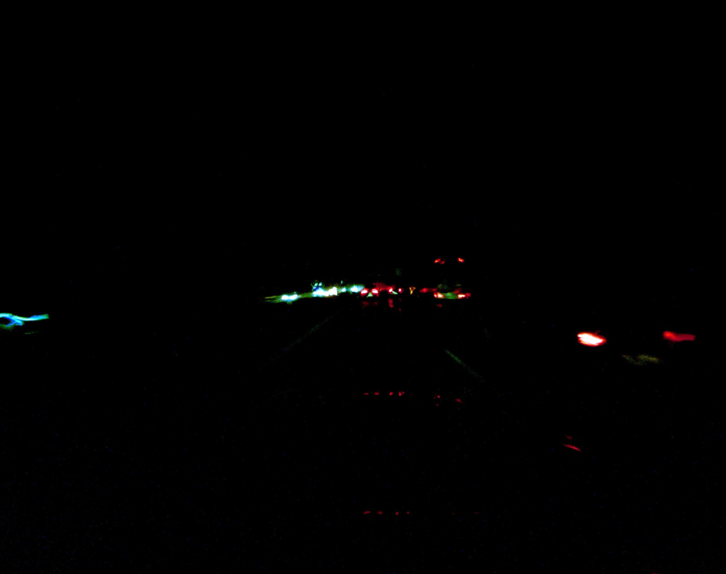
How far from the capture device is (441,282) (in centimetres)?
2497

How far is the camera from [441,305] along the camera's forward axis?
81.6 feet

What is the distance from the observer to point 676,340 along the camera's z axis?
2.86 metres

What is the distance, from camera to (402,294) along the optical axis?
39.5 meters

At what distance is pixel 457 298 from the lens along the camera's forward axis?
25.0m

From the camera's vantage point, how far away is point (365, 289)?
30.0 meters

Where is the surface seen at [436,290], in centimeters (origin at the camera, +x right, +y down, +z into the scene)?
(637, 44, 2519)

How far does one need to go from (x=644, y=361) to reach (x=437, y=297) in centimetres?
2242

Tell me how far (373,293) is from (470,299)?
33.2ft

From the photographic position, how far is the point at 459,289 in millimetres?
24988

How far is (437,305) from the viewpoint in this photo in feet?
82.1

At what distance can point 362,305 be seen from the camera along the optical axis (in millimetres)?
29812

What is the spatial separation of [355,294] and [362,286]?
3.77 ft

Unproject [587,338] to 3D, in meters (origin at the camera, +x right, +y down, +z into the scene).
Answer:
(2.94, 0.70, 3.64)

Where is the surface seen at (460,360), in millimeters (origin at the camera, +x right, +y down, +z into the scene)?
(1923, 1531, 5659)
